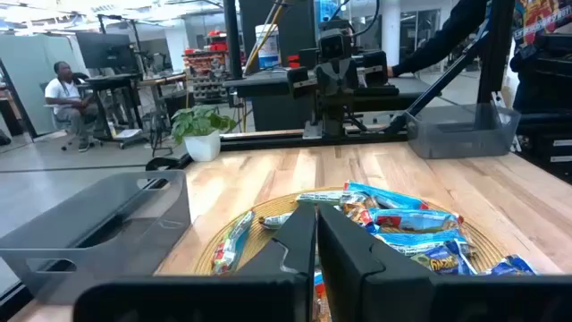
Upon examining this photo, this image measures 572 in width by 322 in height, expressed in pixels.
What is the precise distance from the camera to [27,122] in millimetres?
3897

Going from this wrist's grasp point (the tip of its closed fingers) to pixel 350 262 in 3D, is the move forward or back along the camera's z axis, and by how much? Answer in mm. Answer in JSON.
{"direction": "back", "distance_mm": 46}

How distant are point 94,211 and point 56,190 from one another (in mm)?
2456

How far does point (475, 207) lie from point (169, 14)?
4.462 metres

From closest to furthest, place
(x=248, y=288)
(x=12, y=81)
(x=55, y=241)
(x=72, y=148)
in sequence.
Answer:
(x=248, y=288), (x=55, y=241), (x=72, y=148), (x=12, y=81)

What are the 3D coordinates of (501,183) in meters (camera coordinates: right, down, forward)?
(0.355, 0.034, 0.477)

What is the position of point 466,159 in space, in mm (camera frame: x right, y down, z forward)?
(350, -8, 563)

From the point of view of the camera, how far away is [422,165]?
0.560m

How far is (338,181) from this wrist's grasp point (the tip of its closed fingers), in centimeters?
43.6

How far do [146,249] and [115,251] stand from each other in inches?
1.57

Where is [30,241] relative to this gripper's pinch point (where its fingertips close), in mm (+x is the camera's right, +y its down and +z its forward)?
(-306, 70, 219)

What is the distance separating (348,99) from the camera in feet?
2.324

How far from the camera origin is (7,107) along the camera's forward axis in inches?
156.43

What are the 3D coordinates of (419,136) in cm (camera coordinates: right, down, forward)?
(27.2, -5.7, 59.8)

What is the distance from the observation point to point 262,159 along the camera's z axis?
658mm

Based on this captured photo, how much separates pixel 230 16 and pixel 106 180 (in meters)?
0.783

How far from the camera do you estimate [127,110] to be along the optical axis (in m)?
3.937

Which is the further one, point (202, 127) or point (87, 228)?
point (202, 127)

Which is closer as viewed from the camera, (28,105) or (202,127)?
(202,127)

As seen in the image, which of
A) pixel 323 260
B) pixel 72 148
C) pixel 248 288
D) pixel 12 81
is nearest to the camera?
pixel 248 288

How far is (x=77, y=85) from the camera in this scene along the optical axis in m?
3.762

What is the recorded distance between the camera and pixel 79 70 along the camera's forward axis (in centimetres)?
388.0

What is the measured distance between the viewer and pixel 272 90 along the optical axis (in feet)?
3.571

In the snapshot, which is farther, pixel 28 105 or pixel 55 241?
pixel 28 105

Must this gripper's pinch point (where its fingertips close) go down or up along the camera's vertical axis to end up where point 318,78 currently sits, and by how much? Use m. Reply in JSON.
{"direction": "up", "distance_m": 0.221}

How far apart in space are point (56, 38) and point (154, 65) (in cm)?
124.4

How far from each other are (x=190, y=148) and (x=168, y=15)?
13.145ft
